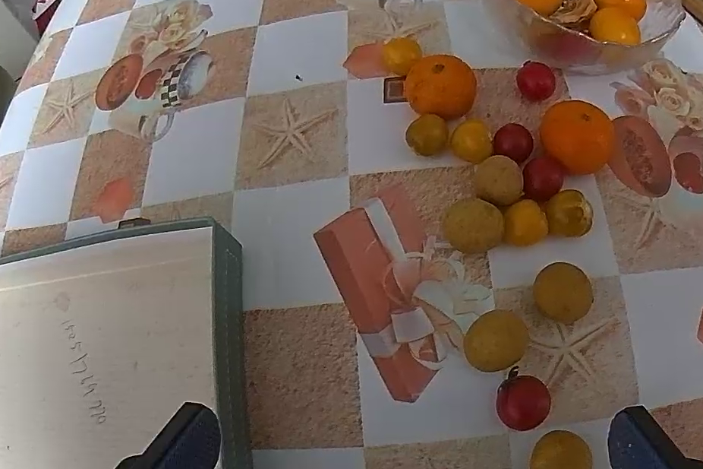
If the dull yellow fruit located at 497,341 were pushed directly toward the centre of the photo, which way would it move in the image, left or right? Answer: left
If you pull the box located at 75,348 toward the centre of the photo, on which side of it are you, left or right? Answer: right
